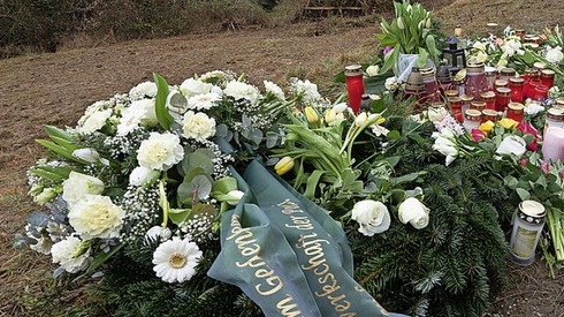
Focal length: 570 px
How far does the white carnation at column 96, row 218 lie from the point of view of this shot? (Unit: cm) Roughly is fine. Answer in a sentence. Seen from the camera, the white carnation at column 96, row 218 lies at a depth of 89 cm.
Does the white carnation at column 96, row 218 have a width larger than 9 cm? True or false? False.
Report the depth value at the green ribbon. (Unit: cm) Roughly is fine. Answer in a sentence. The camera's distance to the green ribbon comes out to 84 cm.
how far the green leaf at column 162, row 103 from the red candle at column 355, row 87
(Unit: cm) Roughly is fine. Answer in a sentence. In the real scene, the green leaf at column 162, row 103 and the red candle at column 355, row 87 are separated by 63 cm, point to point.
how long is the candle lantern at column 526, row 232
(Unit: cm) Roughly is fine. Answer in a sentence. Physically, the candle lantern at column 526, row 232 is about 12 cm in length.
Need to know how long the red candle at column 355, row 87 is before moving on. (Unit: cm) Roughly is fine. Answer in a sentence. The object referred to as the red candle at column 355, row 87 is roughly 13 cm long.
